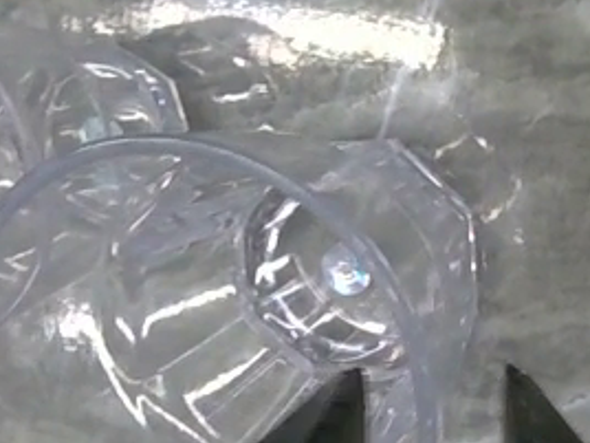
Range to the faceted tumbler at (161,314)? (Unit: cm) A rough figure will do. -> ~25 cm
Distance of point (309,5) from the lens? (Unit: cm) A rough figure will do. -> ~21 cm
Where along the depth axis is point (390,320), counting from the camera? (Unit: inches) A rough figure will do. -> ~9 in
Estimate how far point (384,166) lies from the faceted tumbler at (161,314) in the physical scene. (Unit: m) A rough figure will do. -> ~0.08 m
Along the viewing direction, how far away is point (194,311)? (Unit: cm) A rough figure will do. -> ~24 cm
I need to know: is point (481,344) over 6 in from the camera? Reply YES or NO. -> YES
